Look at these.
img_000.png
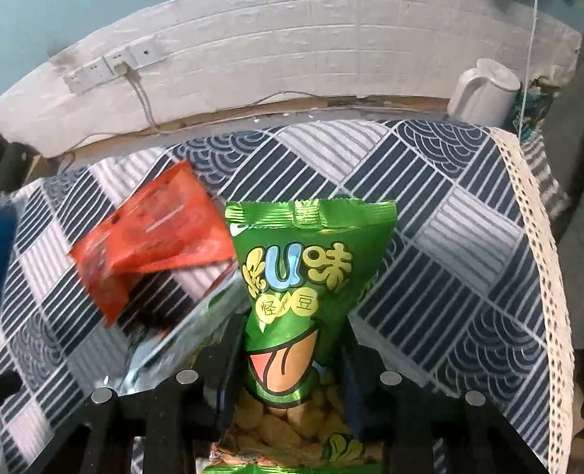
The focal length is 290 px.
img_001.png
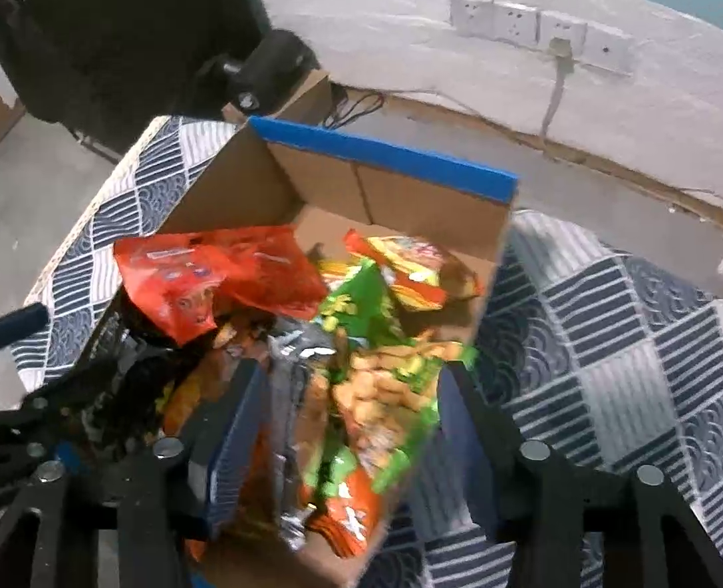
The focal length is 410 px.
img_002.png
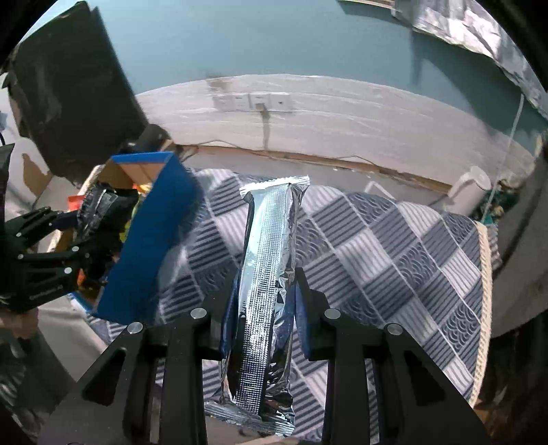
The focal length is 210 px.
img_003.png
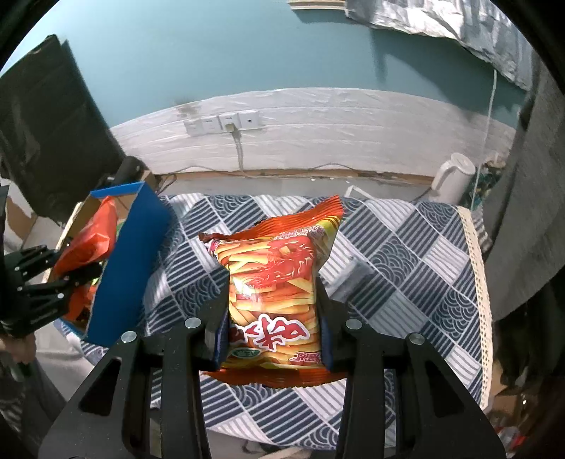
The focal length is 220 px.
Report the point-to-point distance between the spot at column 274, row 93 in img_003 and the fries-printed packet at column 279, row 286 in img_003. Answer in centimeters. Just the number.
77.1
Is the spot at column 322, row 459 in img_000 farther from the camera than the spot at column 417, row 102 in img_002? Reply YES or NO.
NO
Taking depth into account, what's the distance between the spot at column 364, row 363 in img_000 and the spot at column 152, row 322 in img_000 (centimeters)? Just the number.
18.6
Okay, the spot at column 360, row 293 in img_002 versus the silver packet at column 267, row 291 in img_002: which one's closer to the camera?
silver packet at column 267, row 291 in img_002
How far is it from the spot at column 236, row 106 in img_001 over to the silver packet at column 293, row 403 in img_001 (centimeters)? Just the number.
87.8
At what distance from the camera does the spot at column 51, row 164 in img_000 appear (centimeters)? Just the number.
85.5
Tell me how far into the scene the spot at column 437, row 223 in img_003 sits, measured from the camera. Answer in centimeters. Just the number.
33.3
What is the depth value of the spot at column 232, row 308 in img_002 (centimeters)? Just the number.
8.9
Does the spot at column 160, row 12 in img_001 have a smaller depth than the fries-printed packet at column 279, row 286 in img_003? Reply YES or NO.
NO
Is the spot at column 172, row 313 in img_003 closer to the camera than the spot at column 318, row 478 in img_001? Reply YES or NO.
NO
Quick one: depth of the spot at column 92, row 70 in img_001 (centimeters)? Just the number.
59.9
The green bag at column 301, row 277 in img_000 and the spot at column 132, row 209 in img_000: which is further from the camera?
spot at column 132, row 209 in img_000
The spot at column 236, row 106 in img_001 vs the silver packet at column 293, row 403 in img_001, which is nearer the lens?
silver packet at column 293, row 403 in img_001
